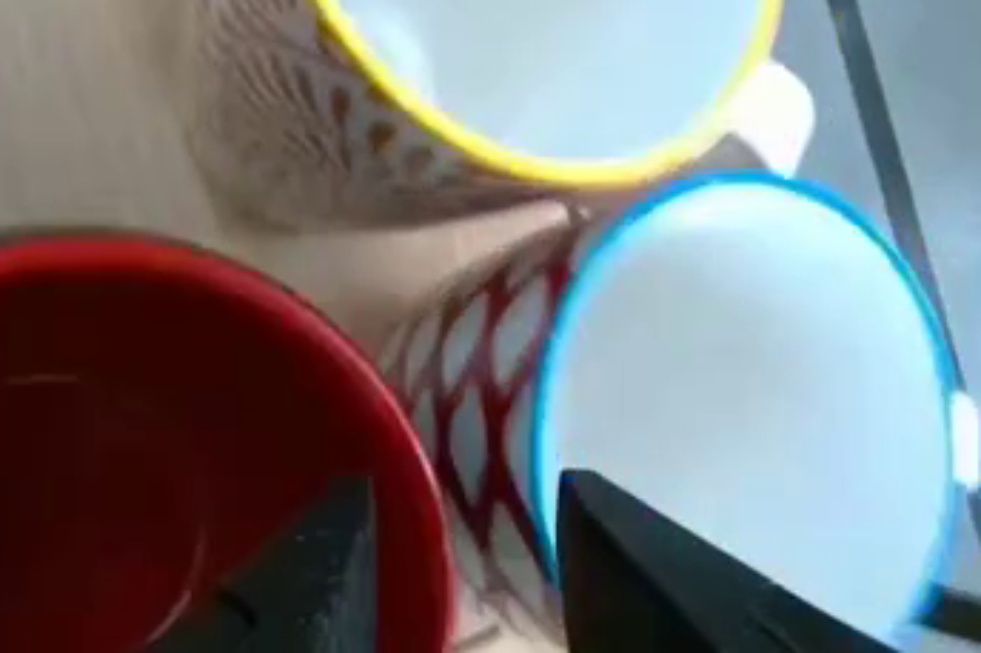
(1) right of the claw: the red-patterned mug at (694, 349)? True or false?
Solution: true
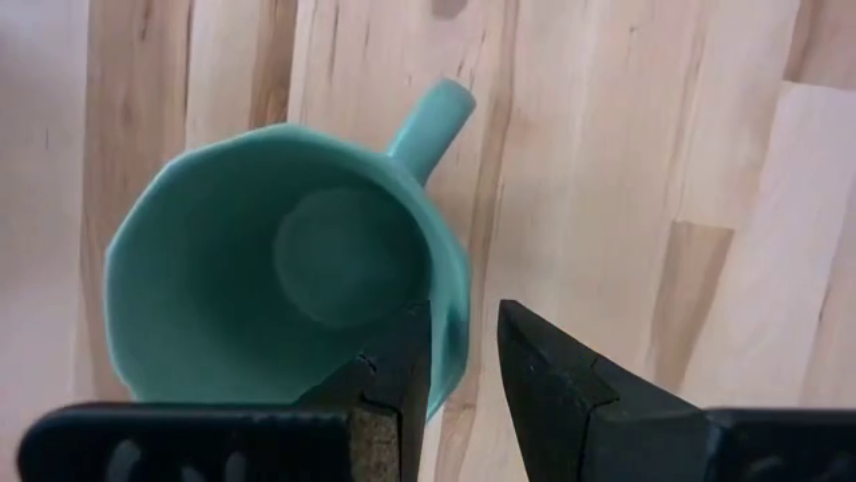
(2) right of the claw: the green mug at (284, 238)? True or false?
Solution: false
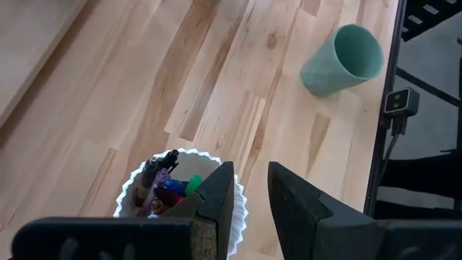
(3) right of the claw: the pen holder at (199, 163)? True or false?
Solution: false
